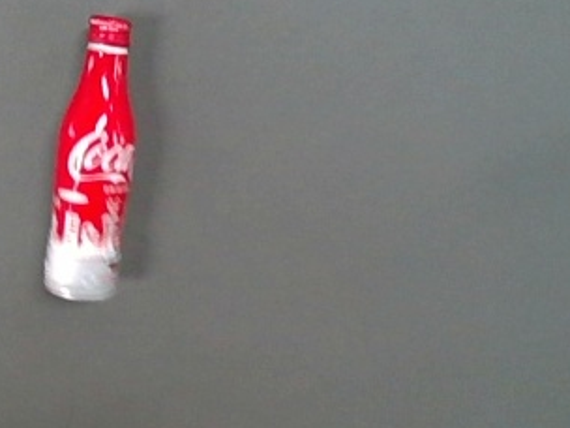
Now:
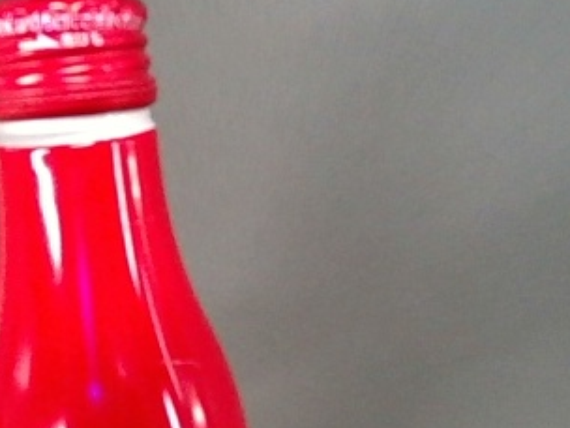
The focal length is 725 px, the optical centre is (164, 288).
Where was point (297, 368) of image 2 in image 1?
[148, 146]
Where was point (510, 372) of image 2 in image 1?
[262, 158]
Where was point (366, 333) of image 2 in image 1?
[185, 129]
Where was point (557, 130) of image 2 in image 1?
[289, 27]
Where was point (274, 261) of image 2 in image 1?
[138, 87]
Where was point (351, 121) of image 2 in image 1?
[181, 14]
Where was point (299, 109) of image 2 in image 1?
[154, 6]
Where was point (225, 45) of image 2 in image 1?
out of view
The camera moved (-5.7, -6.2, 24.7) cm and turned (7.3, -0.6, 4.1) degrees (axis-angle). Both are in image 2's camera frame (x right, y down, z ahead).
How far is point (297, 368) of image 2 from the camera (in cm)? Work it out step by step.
Same point in image 1: (148, 146)
Lens distortion: small
Without the rotation = (148, 146) rotated by (-7.3, 0.6, -4.1) degrees = (149, 241)
Parallax in x = 149 - 297 = -148 px
Pixels from centre = 149 - 164 = -15 px
Depth = (focal length · move right - pixels from centre · move ahead) / parallax = (725 · (-5.7) - (-15) · 24.7) / (-148) = (-4132.5 - (-370.5)) / (-148) = -3762 / (-148) = 25.4 cm
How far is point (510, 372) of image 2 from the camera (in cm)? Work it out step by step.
Same point in image 1: (262, 158)
Lens distortion: small
Without the rotation = (262, 158) rotated by (-7.3, 0.6, -4.1) degrees = (262, 245)
Parallax in x = 262 - 510 = -248 px
Pixels from centre = 262 - 164 = 98 px
Depth = (focal length · move right - pixels from centre · move ahead) / parallax = (725 · (-5.7) - 98 · 24.7) / (-248) = (-4132.5 - 2420.6) / (-248) = -6553.1 / (-248) = 26.4 cm
